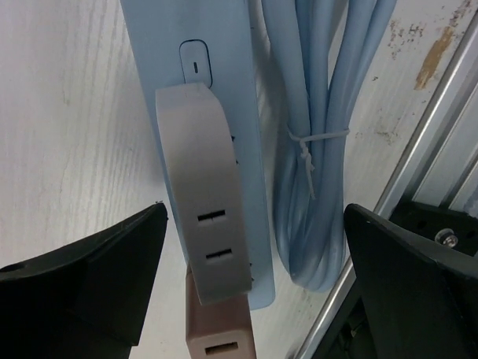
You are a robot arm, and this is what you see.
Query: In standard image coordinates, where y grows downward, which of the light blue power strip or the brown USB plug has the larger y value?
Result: the brown USB plug
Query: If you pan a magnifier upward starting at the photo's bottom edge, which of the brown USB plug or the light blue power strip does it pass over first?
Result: the brown USB plug
